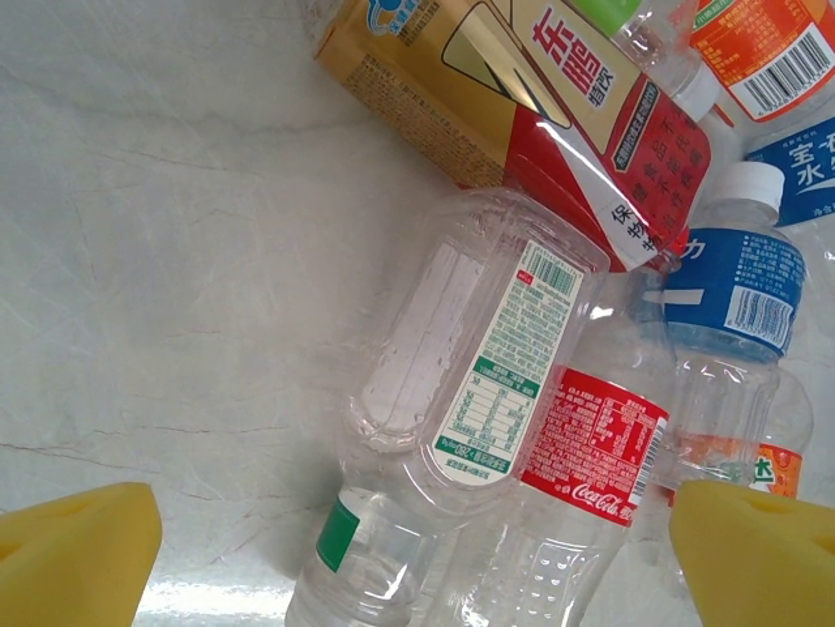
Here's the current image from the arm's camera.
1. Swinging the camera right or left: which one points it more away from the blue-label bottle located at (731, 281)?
left
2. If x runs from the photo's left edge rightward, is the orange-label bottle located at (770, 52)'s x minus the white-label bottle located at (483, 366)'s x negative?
no
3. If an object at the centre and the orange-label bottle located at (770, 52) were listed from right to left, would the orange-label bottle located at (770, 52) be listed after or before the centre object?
before
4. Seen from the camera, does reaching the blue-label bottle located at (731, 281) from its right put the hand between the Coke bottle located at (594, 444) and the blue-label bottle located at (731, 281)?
no
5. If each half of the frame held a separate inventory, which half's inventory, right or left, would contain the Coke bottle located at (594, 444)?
right
